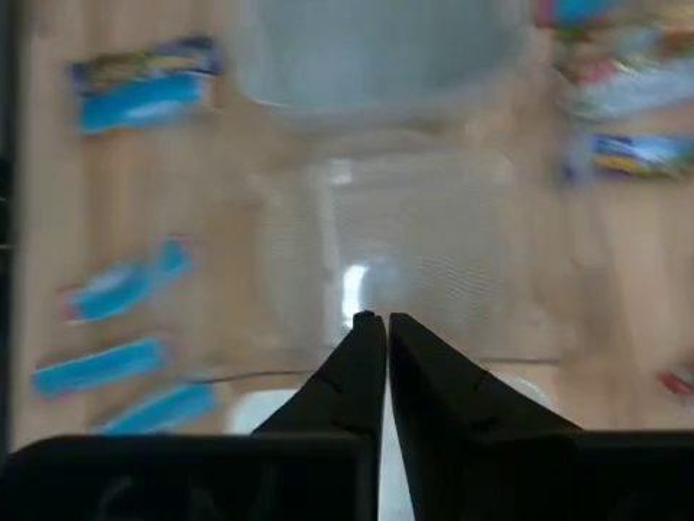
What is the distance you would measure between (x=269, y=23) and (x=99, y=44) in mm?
175

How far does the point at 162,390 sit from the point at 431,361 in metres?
0.344

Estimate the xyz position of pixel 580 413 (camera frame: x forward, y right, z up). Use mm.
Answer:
(340, 170, -111)

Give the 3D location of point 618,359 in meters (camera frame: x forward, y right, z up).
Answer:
(0.340, 0.198, -0.072)

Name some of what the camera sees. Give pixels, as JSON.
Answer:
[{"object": "clear tray", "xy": [388, 238]}]

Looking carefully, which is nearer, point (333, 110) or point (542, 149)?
point (333, 110)

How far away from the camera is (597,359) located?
13.48 inches

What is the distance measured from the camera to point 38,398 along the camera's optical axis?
0.405 meters

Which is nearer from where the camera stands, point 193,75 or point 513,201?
point 513,201

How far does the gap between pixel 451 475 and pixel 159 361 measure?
36.3 cm

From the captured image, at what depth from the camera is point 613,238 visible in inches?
13.76

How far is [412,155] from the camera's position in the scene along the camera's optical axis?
14.67 inches

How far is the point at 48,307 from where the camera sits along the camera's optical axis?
1.353 feet

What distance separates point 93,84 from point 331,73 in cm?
20.9

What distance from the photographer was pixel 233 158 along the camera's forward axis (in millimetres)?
402

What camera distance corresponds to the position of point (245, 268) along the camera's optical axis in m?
0.390

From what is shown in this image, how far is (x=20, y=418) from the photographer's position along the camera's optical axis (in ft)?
1.330

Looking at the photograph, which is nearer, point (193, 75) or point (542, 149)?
point (542, 149)
